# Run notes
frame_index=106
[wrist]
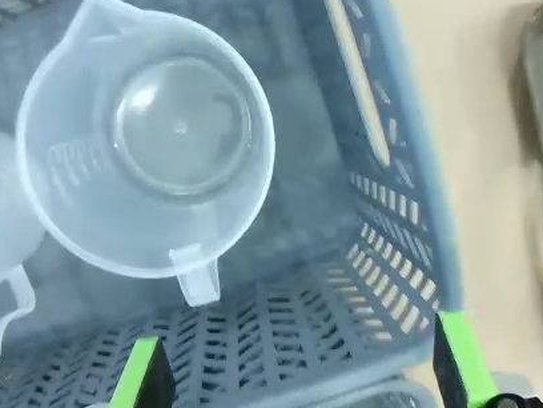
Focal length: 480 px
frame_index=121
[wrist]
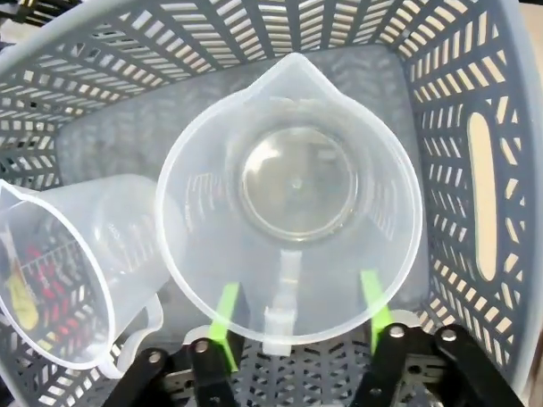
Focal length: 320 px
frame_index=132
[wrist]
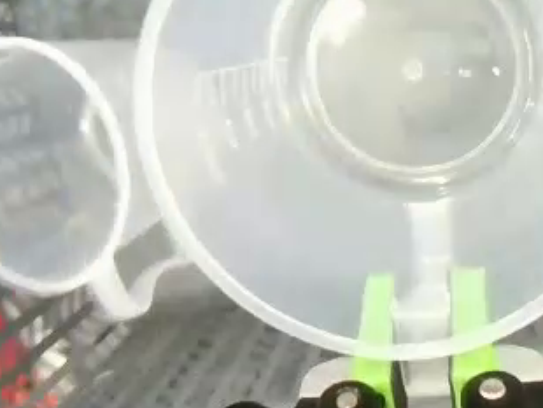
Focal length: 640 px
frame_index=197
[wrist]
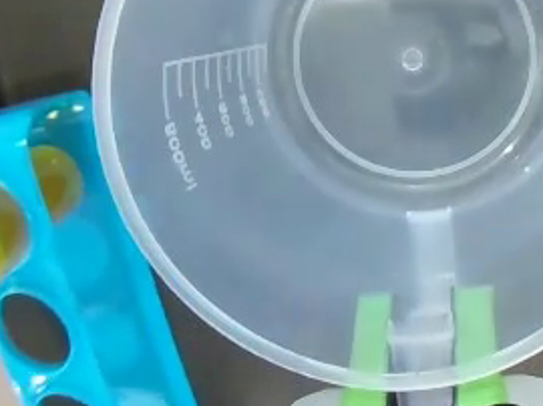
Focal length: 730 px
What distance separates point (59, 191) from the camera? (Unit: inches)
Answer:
~8.9 inches
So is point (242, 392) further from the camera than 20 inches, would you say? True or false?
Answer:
false
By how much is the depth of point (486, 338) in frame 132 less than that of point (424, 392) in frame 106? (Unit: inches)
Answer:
2.8 inches
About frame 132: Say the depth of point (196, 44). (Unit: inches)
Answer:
~4.7 inches
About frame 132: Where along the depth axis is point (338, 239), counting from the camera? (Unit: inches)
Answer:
~6.1 inches
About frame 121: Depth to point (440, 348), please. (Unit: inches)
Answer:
~3.4 inches
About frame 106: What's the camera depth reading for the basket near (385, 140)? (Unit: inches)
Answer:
~7.6 inches
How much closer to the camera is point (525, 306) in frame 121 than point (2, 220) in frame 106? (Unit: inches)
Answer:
4.4 inches
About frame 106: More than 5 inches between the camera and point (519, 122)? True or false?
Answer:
true
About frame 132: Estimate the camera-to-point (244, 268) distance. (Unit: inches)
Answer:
~4.9 inches
